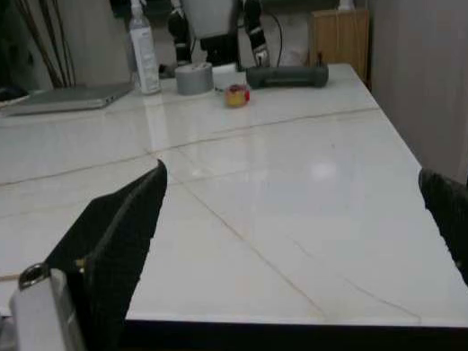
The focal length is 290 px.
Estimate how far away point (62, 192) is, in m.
0.442
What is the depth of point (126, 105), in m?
0.786
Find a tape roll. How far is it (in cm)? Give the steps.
Position in the image: (195, 80)
Endpoints: (176, 80), (212, 77)
Apparent span = sqrt((212 - 176)^2 + (80 - 77)^2) = 36 px
Physical span ≈ 9.8 cm
Distance from the camera = focal length * physical span / apparent span = 290 * 9.8 / 36 = 78.9 cm
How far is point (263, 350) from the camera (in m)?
0.242
